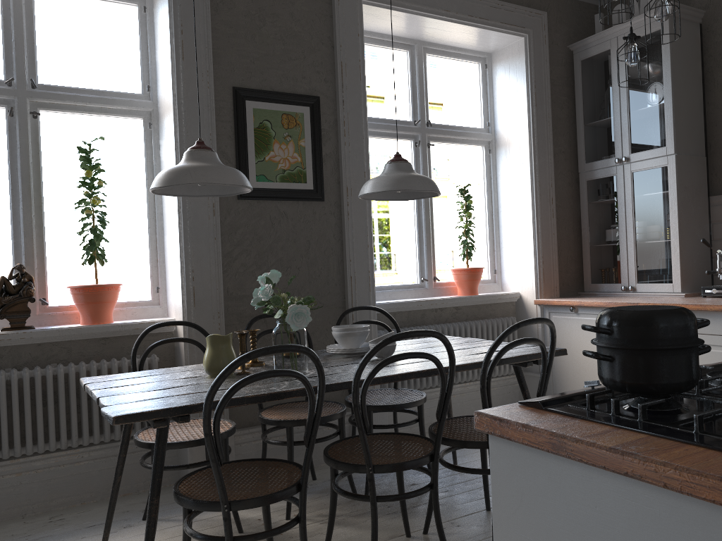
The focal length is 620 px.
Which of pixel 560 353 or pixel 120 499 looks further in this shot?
pixel 120 499

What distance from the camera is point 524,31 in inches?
178

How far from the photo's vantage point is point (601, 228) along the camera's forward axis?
458 cm

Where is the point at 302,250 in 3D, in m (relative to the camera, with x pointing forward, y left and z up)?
(3.61, 0.49, 0.12)

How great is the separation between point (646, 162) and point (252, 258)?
8.85 feet

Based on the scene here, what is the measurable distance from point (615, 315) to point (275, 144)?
2768 mm

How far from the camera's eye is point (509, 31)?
14.6ft

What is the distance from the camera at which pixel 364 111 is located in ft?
12.5

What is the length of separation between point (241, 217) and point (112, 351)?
0.98m

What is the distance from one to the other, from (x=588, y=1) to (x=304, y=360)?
3.99 m

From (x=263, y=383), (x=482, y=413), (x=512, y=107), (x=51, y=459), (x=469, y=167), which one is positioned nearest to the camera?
(x=482, y=413)

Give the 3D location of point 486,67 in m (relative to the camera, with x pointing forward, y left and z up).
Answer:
(4.86, -0.77, 1.58)

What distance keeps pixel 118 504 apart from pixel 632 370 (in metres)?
2.91

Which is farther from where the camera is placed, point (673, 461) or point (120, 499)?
point (120, 499)

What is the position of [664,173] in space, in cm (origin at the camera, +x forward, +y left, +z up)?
(413, -183, 64)

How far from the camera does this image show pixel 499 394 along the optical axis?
15.1ft

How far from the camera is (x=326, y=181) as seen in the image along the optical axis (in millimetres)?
3697

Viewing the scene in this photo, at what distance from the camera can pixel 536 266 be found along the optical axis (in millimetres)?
4552

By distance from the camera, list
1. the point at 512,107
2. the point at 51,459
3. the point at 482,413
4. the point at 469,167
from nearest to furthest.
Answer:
the point at 482,413
the point at 51,459
the point at 512,107
the point at 469,167

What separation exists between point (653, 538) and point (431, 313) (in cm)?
349

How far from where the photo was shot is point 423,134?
4.52 meters

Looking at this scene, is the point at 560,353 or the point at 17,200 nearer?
the point at 560,353

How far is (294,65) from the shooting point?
3.61 metres
